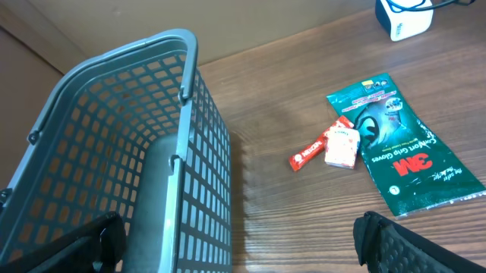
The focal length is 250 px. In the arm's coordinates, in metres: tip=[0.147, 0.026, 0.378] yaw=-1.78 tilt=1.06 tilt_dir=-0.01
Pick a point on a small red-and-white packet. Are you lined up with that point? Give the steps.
Small red-and-white packet: pixel (298, 160)
Spot straight below the gripper: below the picture
Error right in the picture ≈ -0.011 m
Error up in the picture ≈ 0.214 m
Picture right, in the arm's axes = (cos(yaw), sin(yaw)) = (cos(-1.78), sin(-1.78)) = (-0.208, -0.978)
Picture up, in the arm's axes = (-sin(yaw), cos(yaw)) = (0.978, -0.208)
Move = error right × picture right + error up × picture up = -0.011 × (-0.208, -0.978) + 0.214 × (0.978, -0.208) = (0.212, -0.034) m
Target = tip + move = (0.147, 0.026) + (0.212, -0.034) = (0.359, -0.008) m
Length of the move = √(0.212² + (-0.034)²) = 0.215 m
Lined up (within 0.02 m)? 0.215 ≥ 0.02, so no
